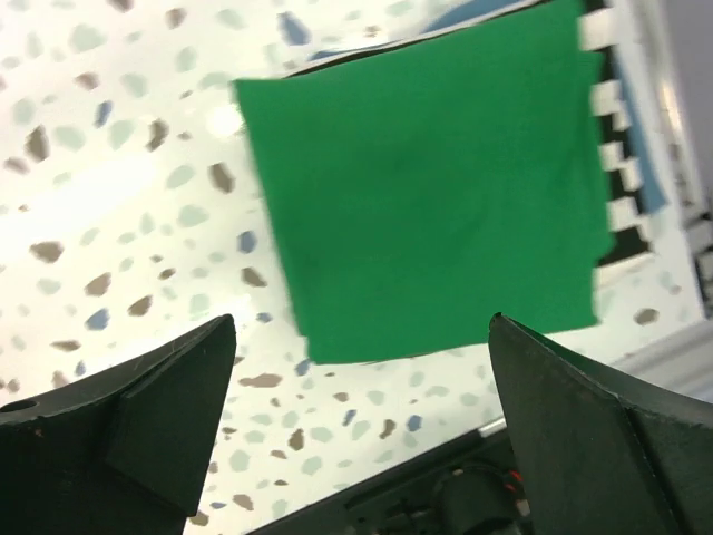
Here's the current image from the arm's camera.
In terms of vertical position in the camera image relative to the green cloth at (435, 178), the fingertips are further down.
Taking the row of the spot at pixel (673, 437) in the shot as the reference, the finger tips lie above it.
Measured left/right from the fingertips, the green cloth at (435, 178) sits 40 mm to the right.
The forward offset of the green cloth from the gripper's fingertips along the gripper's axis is 117 mm.
